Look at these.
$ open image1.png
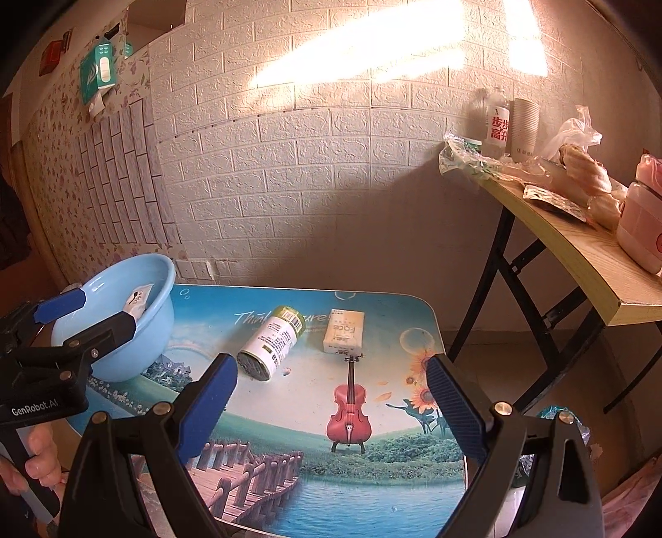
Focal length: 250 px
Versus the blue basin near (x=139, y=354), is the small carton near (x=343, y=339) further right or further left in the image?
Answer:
right
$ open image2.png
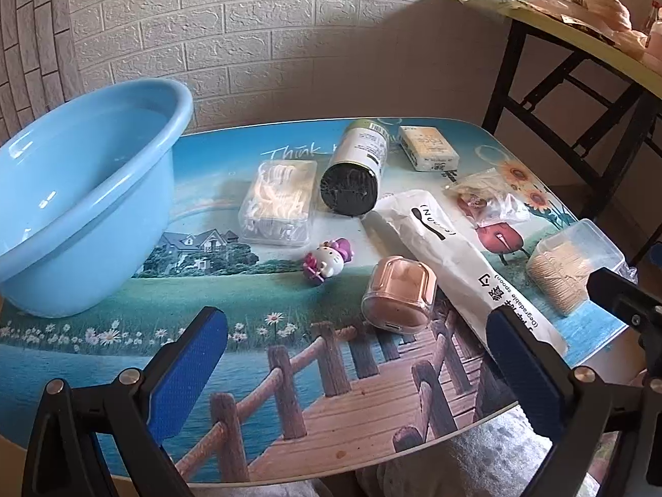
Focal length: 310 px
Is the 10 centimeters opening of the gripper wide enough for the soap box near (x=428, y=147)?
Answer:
yes
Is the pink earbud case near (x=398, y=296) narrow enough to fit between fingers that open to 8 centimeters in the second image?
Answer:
yes
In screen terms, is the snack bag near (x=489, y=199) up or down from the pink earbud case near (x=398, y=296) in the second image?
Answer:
up
